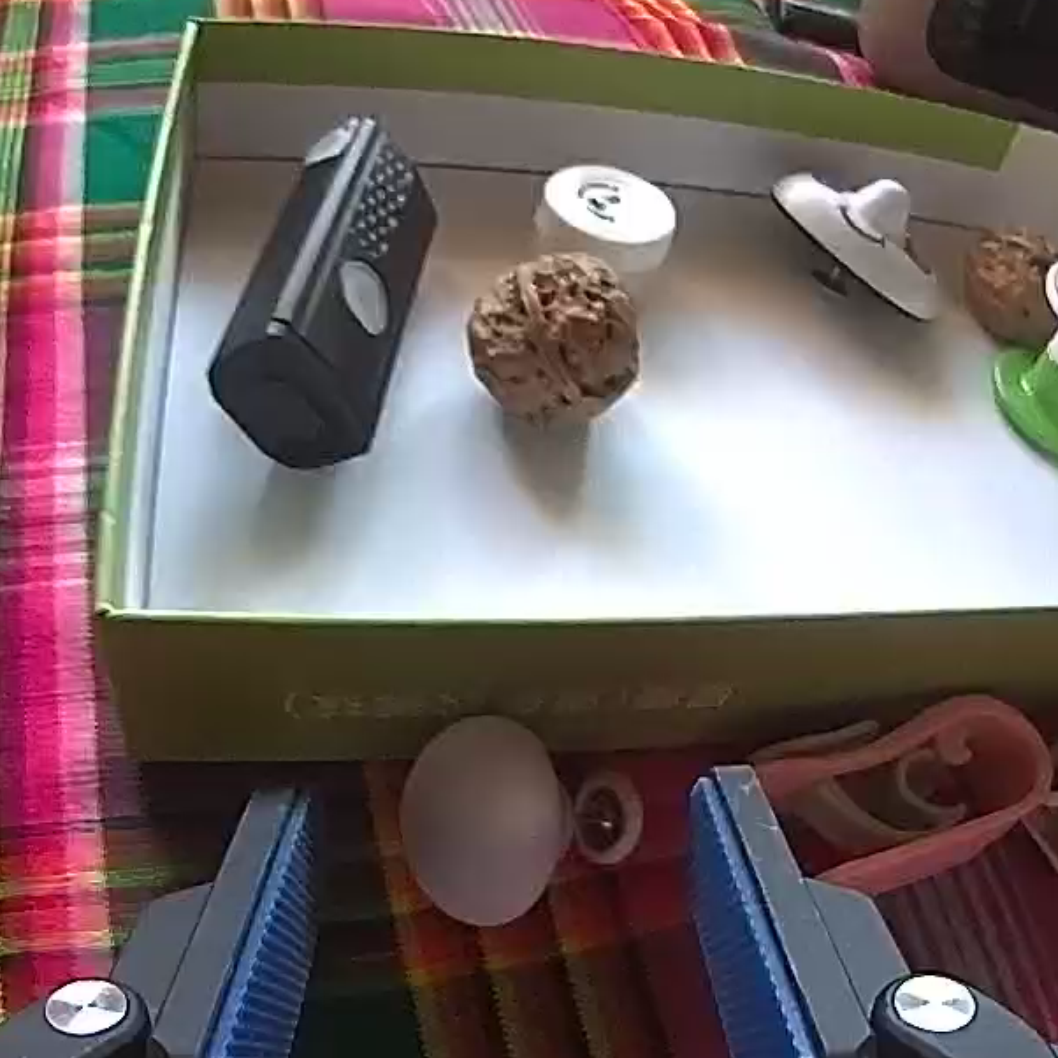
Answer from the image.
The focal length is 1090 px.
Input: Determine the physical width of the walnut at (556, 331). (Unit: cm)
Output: about 2.8 centimeters
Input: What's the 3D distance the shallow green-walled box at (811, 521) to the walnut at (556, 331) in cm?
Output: about 5.8 centimeters
